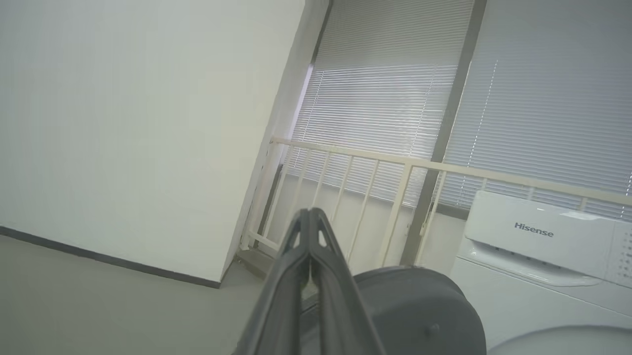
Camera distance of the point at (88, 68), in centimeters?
106.9 centimeters.
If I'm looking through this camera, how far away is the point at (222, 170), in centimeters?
125.7 centimeters.
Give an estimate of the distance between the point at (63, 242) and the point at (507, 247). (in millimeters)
1655 millimeters.
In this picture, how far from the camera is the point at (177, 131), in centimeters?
119.0 centimeters.
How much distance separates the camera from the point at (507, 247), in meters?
0.380 meters.
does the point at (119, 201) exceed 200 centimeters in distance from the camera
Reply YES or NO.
NO.
